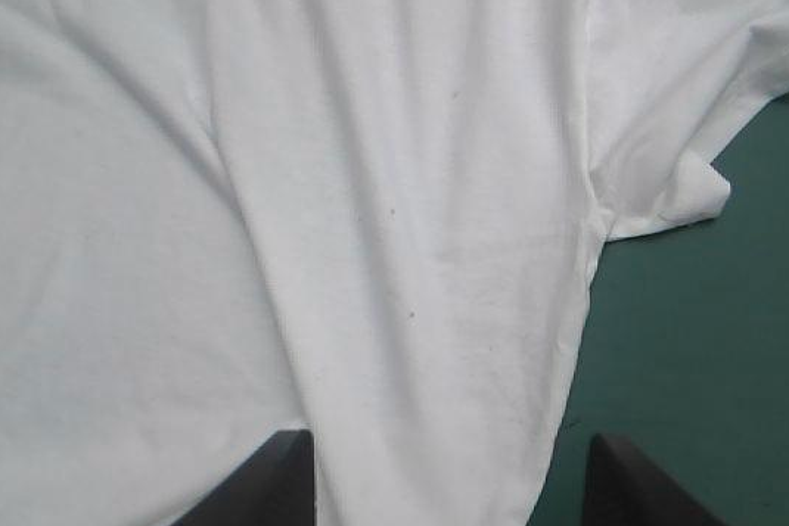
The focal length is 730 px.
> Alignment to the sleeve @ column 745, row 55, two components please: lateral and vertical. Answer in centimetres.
right by 15.1 cm and up by 5.4 cm
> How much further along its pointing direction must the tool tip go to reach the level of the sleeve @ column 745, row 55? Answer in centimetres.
28.7 cm
